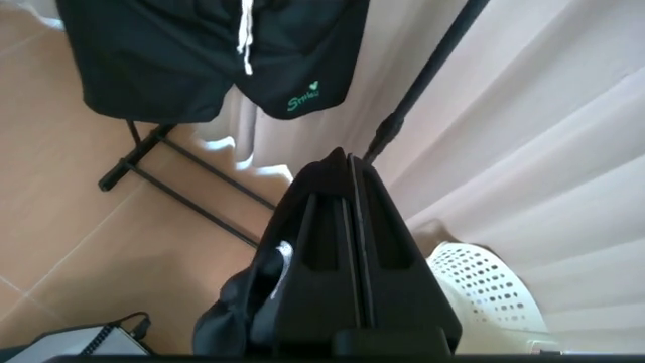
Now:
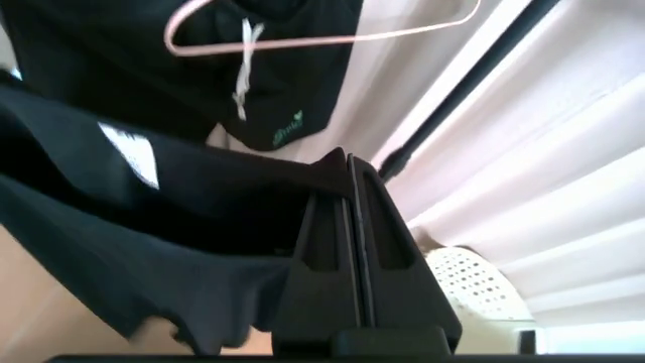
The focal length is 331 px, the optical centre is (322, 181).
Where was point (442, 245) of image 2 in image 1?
[460, 241]
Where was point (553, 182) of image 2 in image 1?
[575, 176]
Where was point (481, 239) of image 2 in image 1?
[498, 239]
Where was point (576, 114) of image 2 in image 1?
[596, 96]
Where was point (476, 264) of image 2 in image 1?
[494, 267]
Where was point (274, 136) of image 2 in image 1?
[288, 104]
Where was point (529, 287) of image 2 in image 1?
[548, 297]
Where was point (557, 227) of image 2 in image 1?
[581, 231]
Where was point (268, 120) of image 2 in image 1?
[280, 83]
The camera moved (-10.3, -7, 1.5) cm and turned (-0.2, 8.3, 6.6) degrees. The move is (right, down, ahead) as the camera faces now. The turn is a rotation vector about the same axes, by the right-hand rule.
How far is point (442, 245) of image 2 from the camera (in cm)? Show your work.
Same point in image 1: (460, 241)
Lens distortion: small
Corrected for the turn = (460, 241) rotated by (0.2, -8.3, -6.6) degrees = (412, 224)
Disparity in x = 412 - 442 = -30 px
Pixels from centre = 412 - 322 = 90 px
Depth = (focal length × move right - pixels from centre × move ahead) / disparity = (331 × (-10.3) - 90 × 1.5) / (-30) = (-3409.3 - 135) / (-30) = -3544.3 / (-30) = 118.1 cm
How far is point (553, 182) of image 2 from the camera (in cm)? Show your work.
Same point in image 1: (575, 176)
Lens distortion: small
Corrected for the turn = (575, 176) rotated by (0.2, -8.3, -6.6) degrees = (504, 152)
Disparity in x = 504 - 553 = -49 px
Pixels from centre = 504 - 322 = 182 px
Depth = (focal length × move right - pixels from centre × move ahead) / disparity = (331 × (-10.3) - 182 × 1.5) / (-49) = (-3409.3 - 273) / (-49) = -3682.3 / (-49) = 75.1 cm
